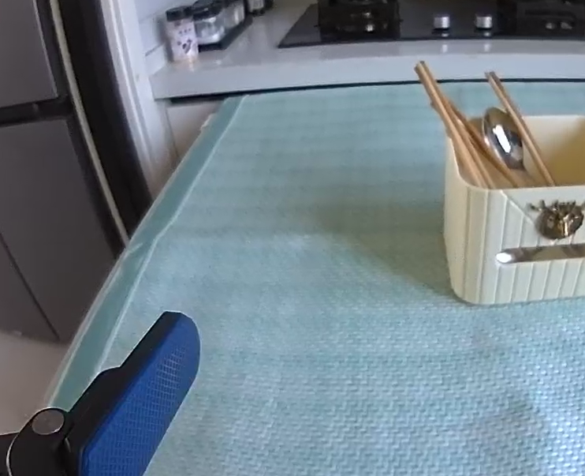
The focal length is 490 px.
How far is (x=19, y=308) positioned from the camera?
4.656 ft

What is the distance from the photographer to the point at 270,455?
1.105 feet

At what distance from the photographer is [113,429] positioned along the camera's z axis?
0.269ft

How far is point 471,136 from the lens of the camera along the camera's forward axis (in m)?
0.416

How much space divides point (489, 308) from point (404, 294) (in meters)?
0.081

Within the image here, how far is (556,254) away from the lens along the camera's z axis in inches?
14.18

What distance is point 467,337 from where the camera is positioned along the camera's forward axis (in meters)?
0.389

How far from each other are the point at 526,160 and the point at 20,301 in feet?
4.943

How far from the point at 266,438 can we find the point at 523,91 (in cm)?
70.0

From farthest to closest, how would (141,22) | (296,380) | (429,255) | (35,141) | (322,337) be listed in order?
(35,141) → (141,22) → (429,255) → (322,337) → (296,380)

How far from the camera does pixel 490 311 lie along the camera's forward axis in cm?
40.5

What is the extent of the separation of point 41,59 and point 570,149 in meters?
0.959

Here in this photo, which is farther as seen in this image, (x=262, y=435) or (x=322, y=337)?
(x=322, y=337)

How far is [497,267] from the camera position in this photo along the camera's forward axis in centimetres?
37.8

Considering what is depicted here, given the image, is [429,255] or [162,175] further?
[162,175]

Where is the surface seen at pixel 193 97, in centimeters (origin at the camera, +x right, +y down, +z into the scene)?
(-20.7, -27.4, 94.4)

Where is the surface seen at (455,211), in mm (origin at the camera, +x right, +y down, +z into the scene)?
(138, -21, 397)

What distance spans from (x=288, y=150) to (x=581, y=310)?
1.510 feet

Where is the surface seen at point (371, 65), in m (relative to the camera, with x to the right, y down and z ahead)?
(0.134, -0.305, 0.816)

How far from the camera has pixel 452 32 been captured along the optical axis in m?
0.873

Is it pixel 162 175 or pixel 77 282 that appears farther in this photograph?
pixel 77 282

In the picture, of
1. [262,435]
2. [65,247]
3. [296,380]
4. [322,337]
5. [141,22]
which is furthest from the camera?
[65,247]

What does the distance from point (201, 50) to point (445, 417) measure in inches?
35.41
